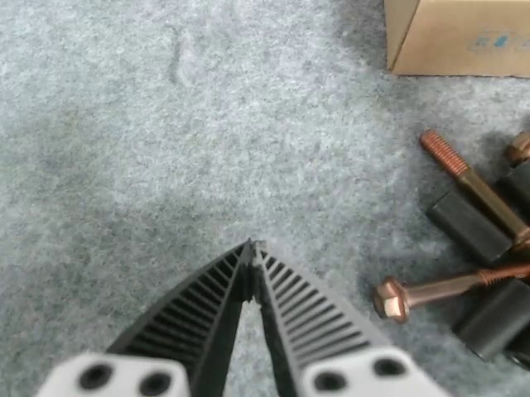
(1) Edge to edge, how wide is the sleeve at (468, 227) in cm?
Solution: 1.6 cm
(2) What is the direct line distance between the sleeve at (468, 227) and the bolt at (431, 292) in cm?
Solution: 3.3 cm
